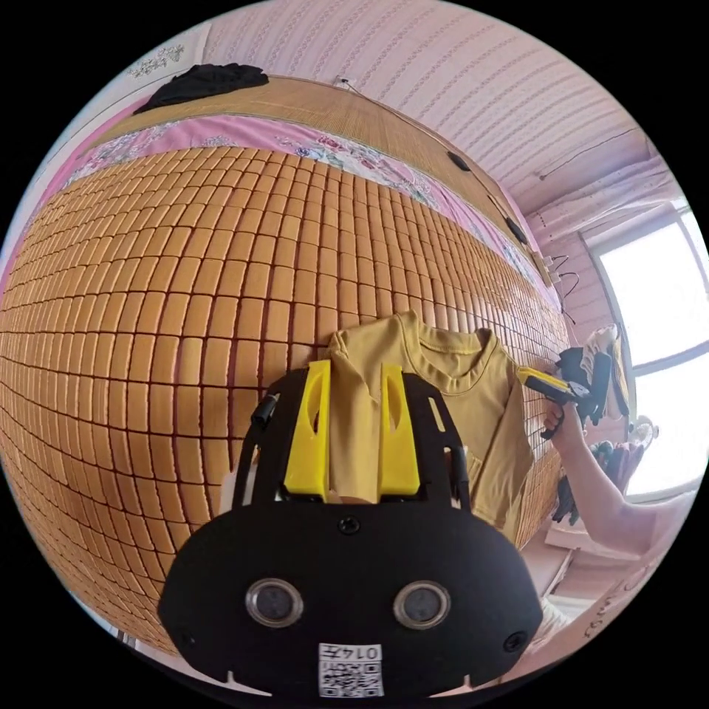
1. Depth estimate for pixel column 506, row 214, please.
~697 mm.
2. How far is pixel column 529, row 401 located from pixel column 256, row 323?
~552 mm.
3. Find the depth of pixel column 256, row 323.
~170 mm.
